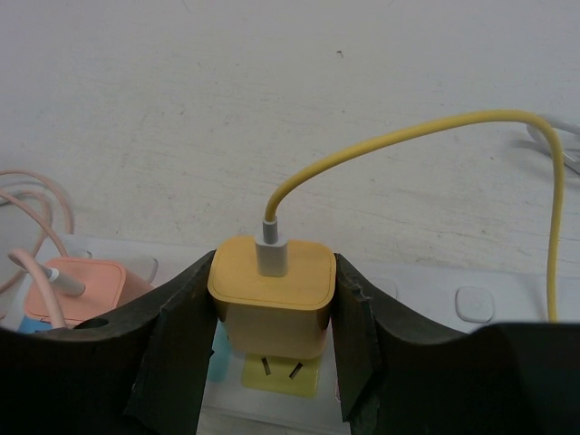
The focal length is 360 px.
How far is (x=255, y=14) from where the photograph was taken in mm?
347

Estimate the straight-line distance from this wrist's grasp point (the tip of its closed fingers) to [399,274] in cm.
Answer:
8.6

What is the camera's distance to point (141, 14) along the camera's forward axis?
37.9 centimetres

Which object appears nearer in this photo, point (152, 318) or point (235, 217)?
point (152, 318)

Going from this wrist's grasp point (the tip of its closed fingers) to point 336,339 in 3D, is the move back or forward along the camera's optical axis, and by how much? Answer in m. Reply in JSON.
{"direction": "back", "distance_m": 0.030}

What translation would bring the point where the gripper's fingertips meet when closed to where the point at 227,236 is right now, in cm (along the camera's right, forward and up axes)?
(-3.4, 8.0, 0.7)

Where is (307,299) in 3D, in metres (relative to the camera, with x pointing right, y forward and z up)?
(0.006, 0.114, -0.024)

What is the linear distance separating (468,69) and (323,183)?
15.1 centimetres

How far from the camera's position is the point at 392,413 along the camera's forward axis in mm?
66

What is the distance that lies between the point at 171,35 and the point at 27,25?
0.192 metres

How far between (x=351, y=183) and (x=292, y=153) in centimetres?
5.0

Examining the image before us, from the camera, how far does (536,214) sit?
207 mm

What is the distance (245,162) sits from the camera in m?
0.258

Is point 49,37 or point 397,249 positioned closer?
point 397,249

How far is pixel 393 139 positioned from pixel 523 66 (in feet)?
0.788

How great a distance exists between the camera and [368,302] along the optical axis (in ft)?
0.307

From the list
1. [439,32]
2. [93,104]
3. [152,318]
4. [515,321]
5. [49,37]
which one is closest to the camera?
[152,318]

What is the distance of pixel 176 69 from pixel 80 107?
9.3cm

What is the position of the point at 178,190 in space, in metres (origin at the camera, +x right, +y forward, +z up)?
(-0.080, 0.254, 0.023)

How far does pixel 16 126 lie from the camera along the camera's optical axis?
0.317 meters

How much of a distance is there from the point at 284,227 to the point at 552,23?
27.4 centimetres

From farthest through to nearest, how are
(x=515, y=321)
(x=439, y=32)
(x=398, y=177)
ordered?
(x=439, y=32), (x=398, y=177), (x=515, y=321)

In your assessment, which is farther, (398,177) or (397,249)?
(398,177)

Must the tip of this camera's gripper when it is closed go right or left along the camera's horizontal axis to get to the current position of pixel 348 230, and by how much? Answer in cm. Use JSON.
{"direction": "right", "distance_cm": 4.2}

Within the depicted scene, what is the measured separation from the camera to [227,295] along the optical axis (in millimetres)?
116

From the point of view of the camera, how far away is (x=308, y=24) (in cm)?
32.8

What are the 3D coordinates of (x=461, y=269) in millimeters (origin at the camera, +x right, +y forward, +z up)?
(96, 198, -26)
